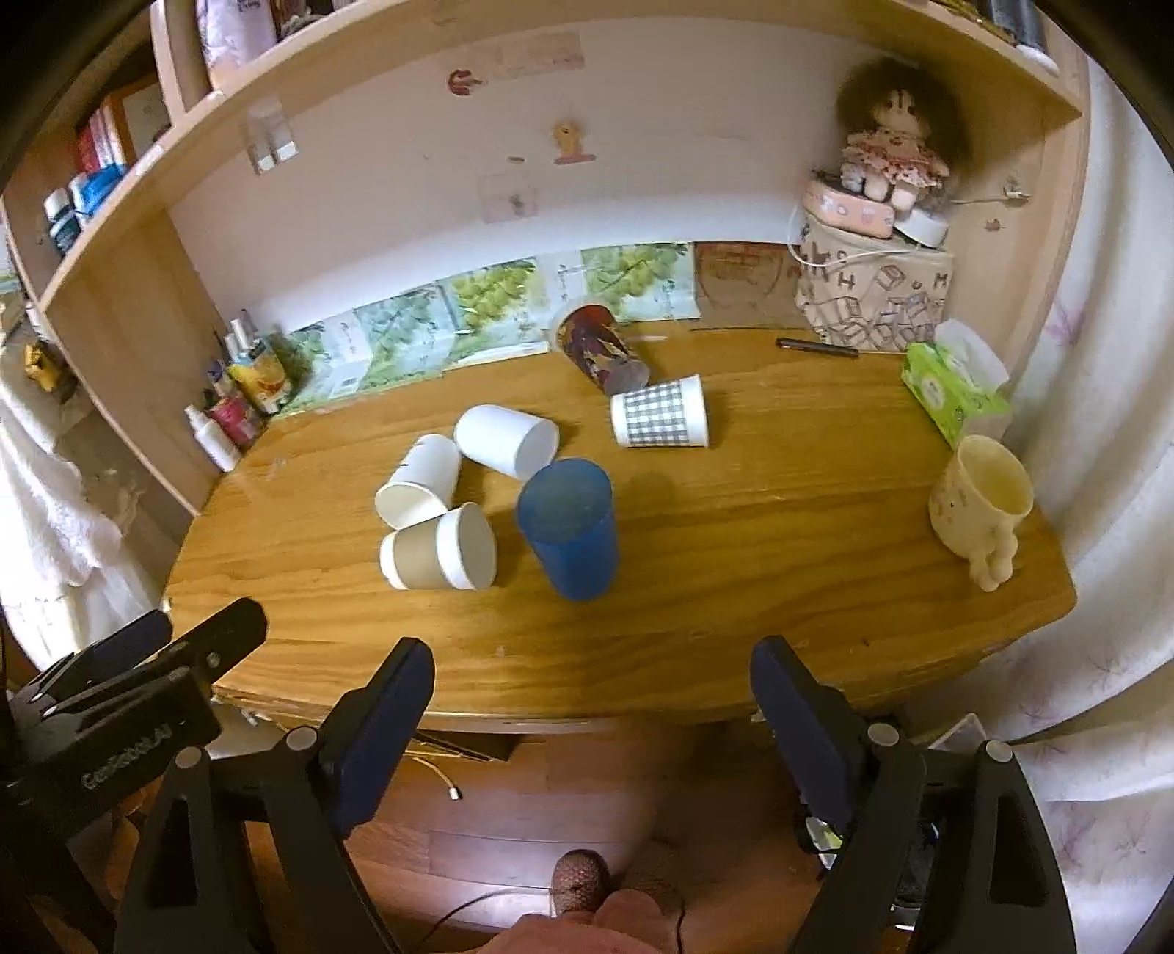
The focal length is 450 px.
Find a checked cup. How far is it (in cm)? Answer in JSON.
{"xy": [659, 420], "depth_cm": 40.3}
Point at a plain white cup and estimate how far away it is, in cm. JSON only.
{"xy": [507, 441], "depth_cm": 40.6}
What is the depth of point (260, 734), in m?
0.616
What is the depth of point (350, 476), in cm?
49.3
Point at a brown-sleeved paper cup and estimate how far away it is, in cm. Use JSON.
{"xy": [439, 549], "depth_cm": 33.4}
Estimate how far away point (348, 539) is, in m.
0.435
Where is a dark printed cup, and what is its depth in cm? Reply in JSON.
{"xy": [600, 354], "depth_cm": 46.4}
